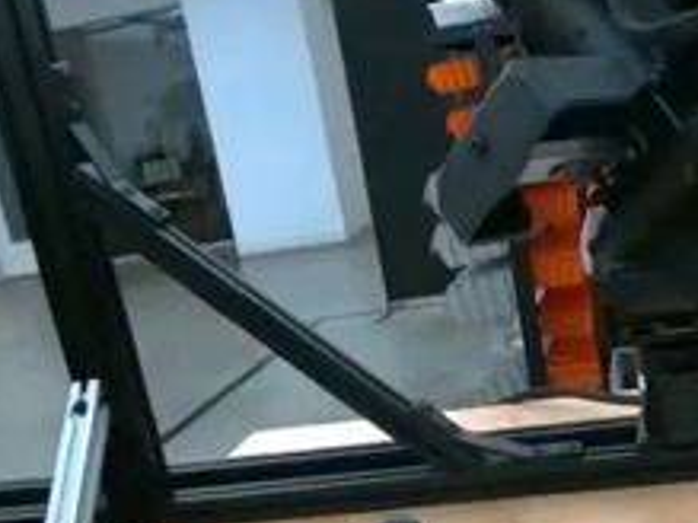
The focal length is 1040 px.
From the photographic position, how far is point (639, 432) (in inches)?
23.93

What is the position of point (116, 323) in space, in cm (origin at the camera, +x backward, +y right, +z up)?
(-66.7, -14.2, -4.1)

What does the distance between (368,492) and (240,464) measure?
0.123 metres

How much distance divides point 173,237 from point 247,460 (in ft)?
0.598

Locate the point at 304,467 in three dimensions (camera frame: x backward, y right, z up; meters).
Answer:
(-0.695, -0.028, -0.140)

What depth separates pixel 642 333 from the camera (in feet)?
1.938

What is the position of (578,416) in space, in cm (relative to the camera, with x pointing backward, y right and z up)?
(-68.9, 16.0, -10.7)

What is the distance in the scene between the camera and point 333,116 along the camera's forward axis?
207.76 inches

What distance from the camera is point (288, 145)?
5.329m

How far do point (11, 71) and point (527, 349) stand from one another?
7.034 ft

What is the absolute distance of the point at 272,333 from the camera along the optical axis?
63.5cm

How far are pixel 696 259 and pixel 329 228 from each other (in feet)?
16.743

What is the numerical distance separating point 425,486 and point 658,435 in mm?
147

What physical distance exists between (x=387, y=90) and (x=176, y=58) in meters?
1.590

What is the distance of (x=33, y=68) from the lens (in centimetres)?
64.0

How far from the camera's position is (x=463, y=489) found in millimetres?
618

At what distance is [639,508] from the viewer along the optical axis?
1.821 ft

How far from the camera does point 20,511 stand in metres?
0.720
